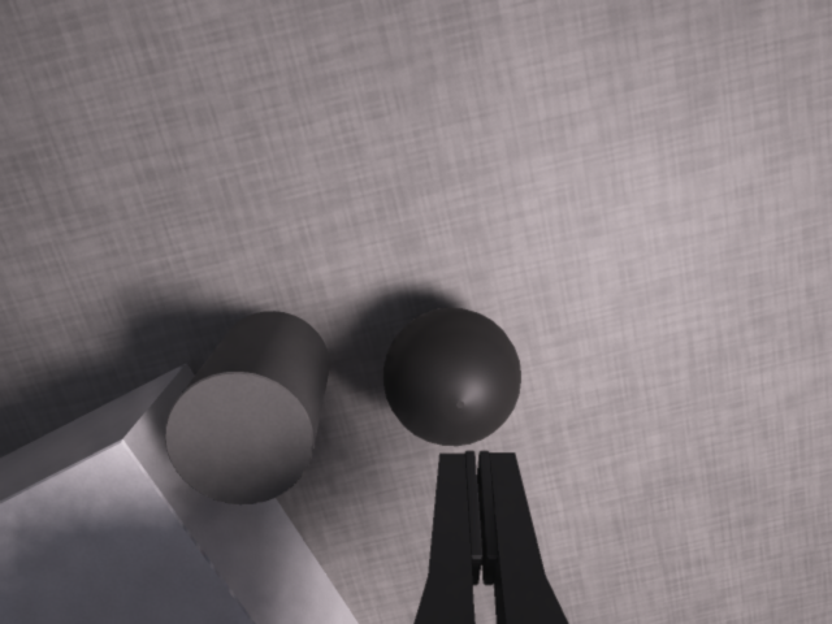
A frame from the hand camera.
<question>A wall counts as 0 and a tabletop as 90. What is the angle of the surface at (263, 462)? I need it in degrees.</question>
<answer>90</answer>
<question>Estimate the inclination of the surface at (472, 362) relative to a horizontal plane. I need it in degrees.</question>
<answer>35</answer>
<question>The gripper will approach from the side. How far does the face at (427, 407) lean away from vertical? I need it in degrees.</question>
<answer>65</answer>
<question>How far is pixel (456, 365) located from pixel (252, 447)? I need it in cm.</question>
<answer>5.4</answer>
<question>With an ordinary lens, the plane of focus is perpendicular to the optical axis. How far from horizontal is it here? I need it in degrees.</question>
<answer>16</answer>
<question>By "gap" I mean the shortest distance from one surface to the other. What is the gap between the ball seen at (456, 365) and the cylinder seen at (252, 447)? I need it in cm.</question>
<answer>1.7</answer>
